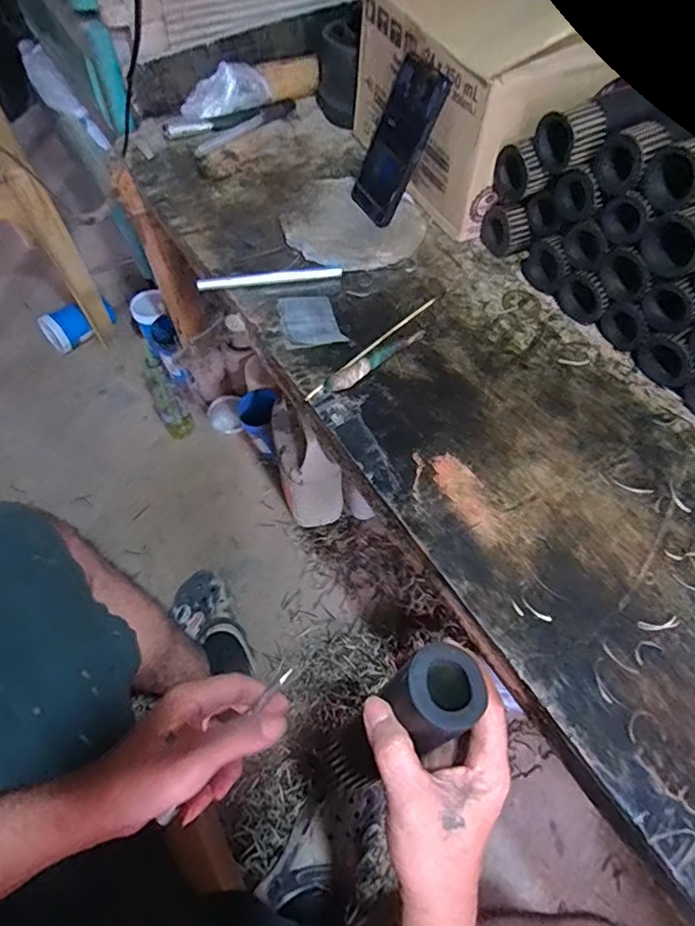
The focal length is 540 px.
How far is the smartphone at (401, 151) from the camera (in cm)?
62.1
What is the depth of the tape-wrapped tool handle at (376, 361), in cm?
55.8
